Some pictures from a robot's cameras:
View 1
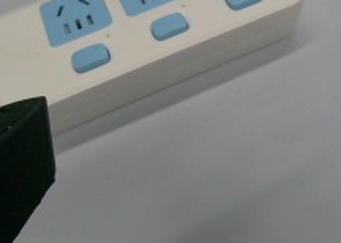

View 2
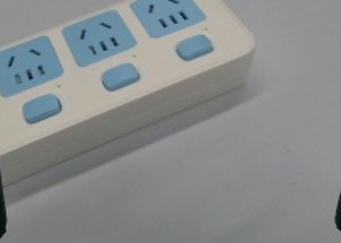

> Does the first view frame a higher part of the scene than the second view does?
no
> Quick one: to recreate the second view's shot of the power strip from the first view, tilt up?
yes
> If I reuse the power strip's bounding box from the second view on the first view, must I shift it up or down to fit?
up
